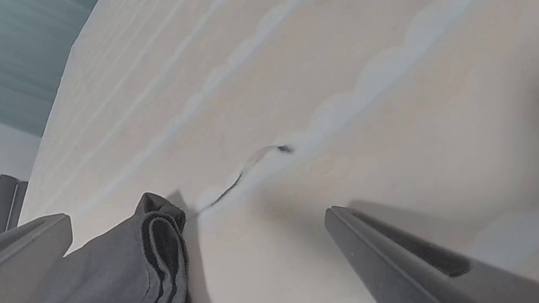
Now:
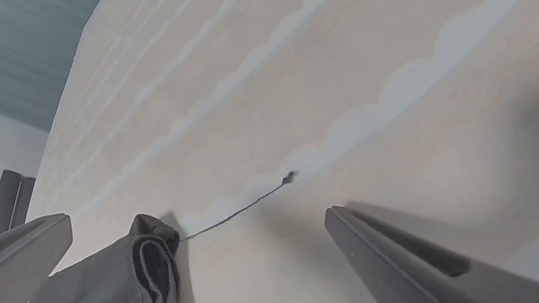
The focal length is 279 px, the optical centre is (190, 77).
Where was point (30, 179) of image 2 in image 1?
[24, 183]
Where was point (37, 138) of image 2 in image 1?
[31, 144]
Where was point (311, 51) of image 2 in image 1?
[138, 183]
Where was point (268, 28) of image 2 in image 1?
[132, 152]
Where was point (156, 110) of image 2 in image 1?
[88, 176]
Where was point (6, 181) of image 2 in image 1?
[3, 185]
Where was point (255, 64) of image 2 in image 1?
[123, 174]
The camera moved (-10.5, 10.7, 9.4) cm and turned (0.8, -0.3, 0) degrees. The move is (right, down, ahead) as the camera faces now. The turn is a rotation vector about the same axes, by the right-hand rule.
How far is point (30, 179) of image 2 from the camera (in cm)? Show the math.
In image 1: (24, 183)
Lens distortion: too large to triangulate
Depth by eye ≈ 195.4 cm
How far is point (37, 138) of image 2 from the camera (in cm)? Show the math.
In image 1: (31, 144)
Lens distortion: too large to triangulate
Depth by eye ≈ 219.7 cm
